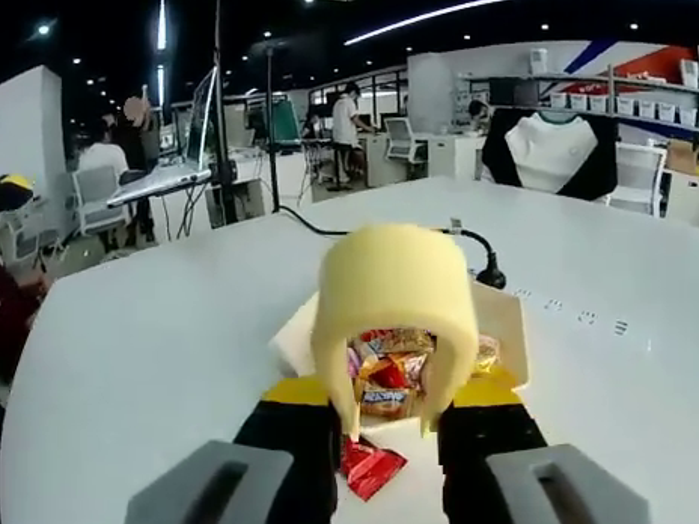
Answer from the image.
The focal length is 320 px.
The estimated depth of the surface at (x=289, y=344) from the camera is 25.6 centimetres.
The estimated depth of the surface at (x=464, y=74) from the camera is 467.6 centimetres.
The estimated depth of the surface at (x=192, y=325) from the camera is 32.3 centimetres.
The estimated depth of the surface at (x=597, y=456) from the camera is 12.7 centimetres.
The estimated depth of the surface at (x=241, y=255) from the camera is 50.6 centimetres.
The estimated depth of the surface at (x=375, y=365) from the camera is 22.4 centimetres.
